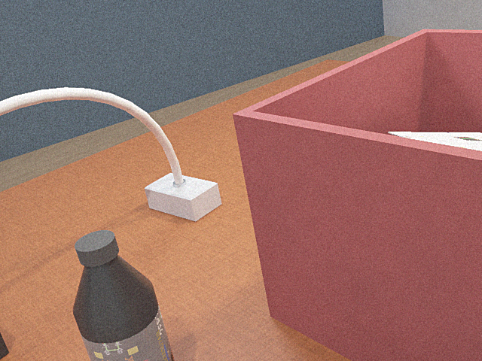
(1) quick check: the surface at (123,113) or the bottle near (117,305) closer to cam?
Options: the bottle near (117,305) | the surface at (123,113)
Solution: the bottle near (117,305)
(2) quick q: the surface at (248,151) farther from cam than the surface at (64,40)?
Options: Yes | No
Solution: No
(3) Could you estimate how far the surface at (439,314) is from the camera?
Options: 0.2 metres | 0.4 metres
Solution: 0.4 metres
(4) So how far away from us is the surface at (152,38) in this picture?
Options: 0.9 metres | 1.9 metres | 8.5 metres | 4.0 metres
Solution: 4.0 metres
